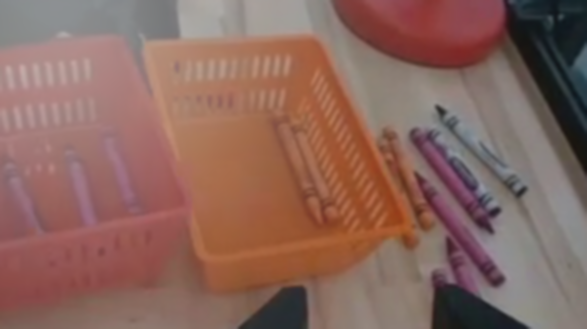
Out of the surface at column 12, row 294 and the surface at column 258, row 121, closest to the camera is the surface at column 12, row 294.
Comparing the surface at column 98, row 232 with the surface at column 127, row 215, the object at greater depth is the surface at column 127, row 215.
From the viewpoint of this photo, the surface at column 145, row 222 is 0.286 m away.
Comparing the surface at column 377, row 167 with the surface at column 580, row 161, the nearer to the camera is the surface at column 377, row 167.
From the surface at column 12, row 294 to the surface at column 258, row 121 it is 0.191 m.
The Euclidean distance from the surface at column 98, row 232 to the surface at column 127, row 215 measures 0.083 m.
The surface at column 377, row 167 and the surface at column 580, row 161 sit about 0.204 m from each other.
